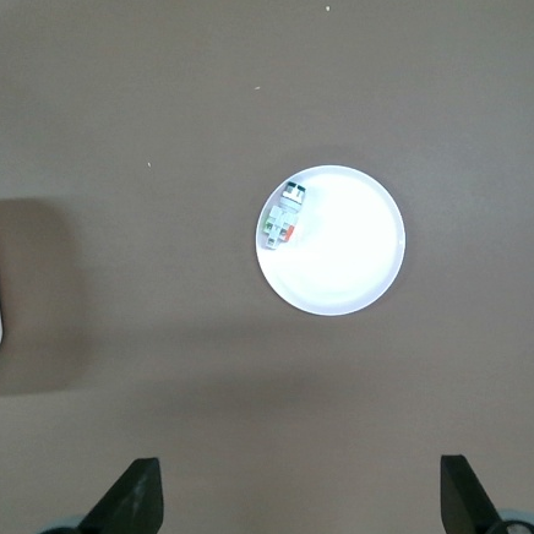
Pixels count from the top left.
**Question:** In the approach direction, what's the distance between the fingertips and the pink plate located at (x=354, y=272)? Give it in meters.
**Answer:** Roughly 0.443 m.

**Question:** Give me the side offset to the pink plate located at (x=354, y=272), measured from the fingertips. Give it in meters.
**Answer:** From here, 0.043 m to the right.

